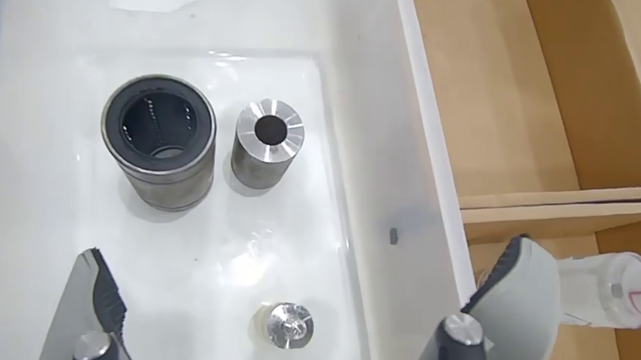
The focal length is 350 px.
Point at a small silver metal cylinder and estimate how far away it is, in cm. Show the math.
Position in the image: (270, 131)
Edge pixels: (234, 139), (300, 149)
Size in the image = √((300 - 234)² + (149 - 139)²) = 67 px
Real size ≈ 3.6 cm
Depth = focal length · real size / size in the image = 350 · 3.6 / 67 = 18.8 cm
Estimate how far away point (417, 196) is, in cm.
17.2
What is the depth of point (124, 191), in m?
0.219
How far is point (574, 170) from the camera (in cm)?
29.8
